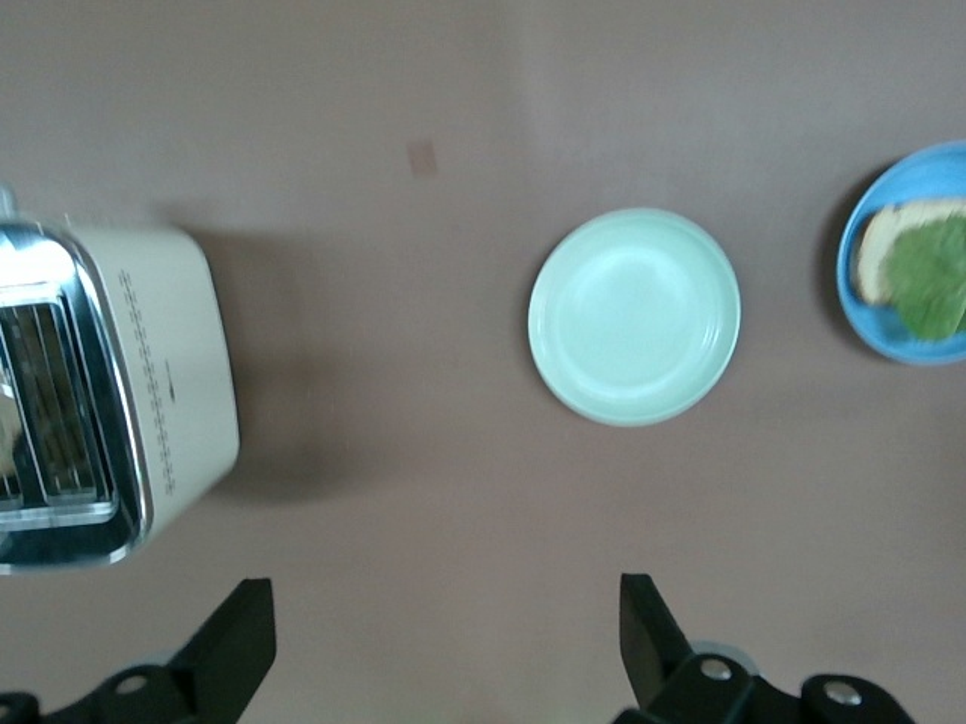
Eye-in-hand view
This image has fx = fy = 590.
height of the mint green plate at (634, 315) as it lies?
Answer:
1.7 cm
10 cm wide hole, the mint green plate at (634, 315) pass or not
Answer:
no
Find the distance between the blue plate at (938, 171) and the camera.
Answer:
53.6 cm
